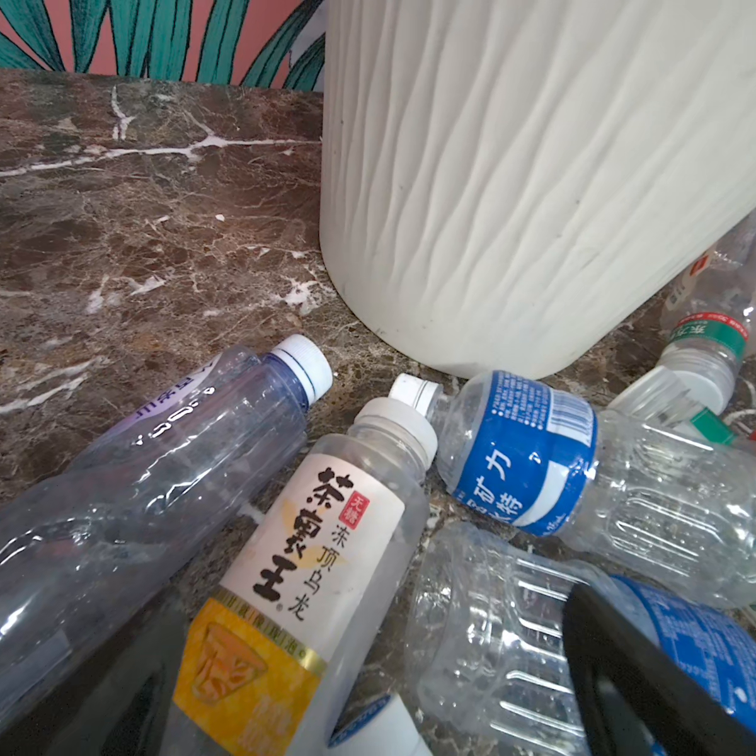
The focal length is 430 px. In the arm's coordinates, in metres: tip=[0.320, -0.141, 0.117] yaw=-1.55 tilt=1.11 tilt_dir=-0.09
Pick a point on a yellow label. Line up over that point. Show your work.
Yellow label: at (251, 673)
Going straight down, the gripper lands at: (336, 635)
Offset right in the picture ≈ -0.024 m
Offset up in the picture ≈ -0.008 m
Picture right, in the arm's axes = (cos(yaw), sin(yaw)) = (cos(-1.55), sin(-1.55)) = (0.021, -1.000)
Picture up, in the arm's axes = (-sin(yaw), cos(yaw)) = (1.000, 0.021)
Move = offset right * picture right + offset up * picture up = -0.024 * (0.021, -1.000) + (-0.008) * (1.000, 0.021) = (-0.009, 0.024) m
Target = tip + move = (0.320, -0.141) + (-0.009, 0.024) = (0.311, -0.117) m
Distance to move = sqrt((-0.009)^2 + 0.024^2) = 0.026 m
Lined up already (within 0.02 m)? 0.026 >= 0.02, so no
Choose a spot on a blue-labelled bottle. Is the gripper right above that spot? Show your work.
Blue-labelled bottle: at (658, 499)
Going straight down, the gripper lands at: (336, 635)
Offset right in the picture ≈ 0.122 m
Offset up in the picture ≈ 0.041 m
Picture right, in the arm's axes = (cos(yaw), sin(yaw)) = (cos(-1.55), sin(-1.55)) = (0.021, -1.000)
Picture up, in the arm's axes = (-sin(yaw), cos(yaw)) = (1.000, 0.021)
Move = offset right * picture right + offset up * picture up = 0.122 * (0.021, -1.000) + 0.041 * (1.000, 0.021) = (0.044, -0.121) m
Target = tip + move = (0.320, -0.141) + (0.044, -0.121) = (0.364, -0.262) m
Distance to move = sqrt(0.044^2 + (-0.121)^2) = 0.129 m
Lined up (within 0.02 m)? 0.129 >= 0.02, so no
